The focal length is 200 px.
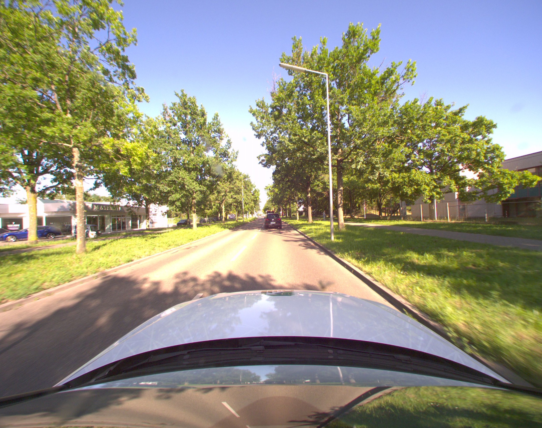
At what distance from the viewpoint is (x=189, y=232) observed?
57.4ft

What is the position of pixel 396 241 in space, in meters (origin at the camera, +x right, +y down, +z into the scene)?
(5.43, 1.26, 9.04)

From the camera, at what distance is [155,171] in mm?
11275

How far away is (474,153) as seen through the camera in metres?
16.1

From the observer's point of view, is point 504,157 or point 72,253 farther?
point 504,157

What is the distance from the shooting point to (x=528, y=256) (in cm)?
518

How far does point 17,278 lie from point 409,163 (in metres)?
28.1

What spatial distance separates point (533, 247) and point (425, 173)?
1795 cm

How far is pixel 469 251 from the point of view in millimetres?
6291

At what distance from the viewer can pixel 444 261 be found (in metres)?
5.31

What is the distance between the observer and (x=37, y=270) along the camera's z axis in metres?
6.11

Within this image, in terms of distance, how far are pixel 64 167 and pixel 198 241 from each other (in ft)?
48.6

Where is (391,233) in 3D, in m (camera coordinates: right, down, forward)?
(6.52, 1.12, 11.31)

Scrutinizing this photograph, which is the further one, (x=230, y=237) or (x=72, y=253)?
(x=230, y=237)

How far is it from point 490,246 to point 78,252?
15.1 m

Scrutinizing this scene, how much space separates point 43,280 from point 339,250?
8173 millimetres

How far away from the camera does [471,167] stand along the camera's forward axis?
64.5 feet

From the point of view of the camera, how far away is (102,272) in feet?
19.4

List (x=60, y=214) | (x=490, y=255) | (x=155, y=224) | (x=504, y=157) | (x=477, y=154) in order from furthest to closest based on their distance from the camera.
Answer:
(x=155, y=224) → (x=60, y=214) → (x=504, y=157) → (x=477, y=154) → (x=490, y=255)

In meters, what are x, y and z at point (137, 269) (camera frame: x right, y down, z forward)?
(-4.35, 1.76, 6.41)

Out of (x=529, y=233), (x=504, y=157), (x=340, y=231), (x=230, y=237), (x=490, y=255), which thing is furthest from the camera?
(x=504, y=157)

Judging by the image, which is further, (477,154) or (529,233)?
(477,154)

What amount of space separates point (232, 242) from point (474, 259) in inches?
386
